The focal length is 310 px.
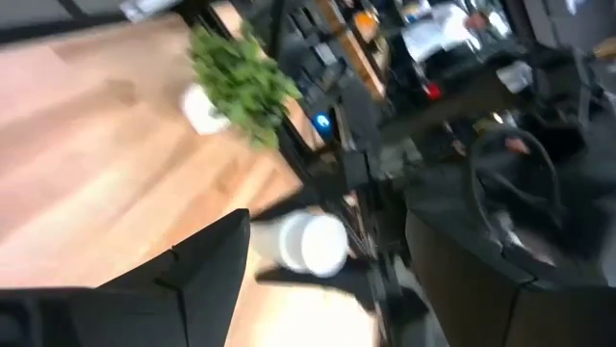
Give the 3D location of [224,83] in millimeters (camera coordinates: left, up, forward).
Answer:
(92, 101, 358)

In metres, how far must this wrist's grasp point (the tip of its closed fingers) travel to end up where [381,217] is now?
0.103

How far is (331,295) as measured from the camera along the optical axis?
0.571 metres

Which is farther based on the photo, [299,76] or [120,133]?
[299,76]

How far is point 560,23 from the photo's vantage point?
3.448m

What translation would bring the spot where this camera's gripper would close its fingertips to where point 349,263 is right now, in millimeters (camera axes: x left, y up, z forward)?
(-19, -43, 100)

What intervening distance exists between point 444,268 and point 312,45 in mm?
2891

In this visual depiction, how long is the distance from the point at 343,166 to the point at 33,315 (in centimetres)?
17.4

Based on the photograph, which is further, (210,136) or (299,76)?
(299,76)

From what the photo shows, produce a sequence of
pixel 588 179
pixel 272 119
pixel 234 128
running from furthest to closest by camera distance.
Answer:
pixel 234 128 → pixel 272 119 → pixel 588 179

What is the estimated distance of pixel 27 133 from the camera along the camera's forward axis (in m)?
0.282

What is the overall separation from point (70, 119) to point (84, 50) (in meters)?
0.094

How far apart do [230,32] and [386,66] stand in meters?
1.326

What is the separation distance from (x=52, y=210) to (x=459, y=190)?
0.331 metres

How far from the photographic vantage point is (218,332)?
7.8 cm

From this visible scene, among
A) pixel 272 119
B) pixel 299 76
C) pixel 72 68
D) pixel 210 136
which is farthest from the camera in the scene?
pixel 299 76

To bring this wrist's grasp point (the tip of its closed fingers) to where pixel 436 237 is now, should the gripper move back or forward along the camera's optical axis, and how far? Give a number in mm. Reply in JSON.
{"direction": "back", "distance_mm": 23}

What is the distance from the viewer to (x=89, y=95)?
0.342 meters

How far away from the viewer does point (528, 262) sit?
0.221ft

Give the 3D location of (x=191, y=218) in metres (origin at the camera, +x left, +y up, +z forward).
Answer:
(0.143, -0.059, 0.391)

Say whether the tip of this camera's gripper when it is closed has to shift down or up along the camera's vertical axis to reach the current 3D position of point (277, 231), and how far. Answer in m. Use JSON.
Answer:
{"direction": "down", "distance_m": 0.021}

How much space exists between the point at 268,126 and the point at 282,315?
273 millimetres

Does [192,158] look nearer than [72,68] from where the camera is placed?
No

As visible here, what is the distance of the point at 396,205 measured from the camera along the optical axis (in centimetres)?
20.3

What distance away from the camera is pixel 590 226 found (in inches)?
6.10

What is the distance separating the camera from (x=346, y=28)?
1358 millimetres

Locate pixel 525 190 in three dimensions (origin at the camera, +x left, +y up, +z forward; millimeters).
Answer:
(-134, -12, 189)
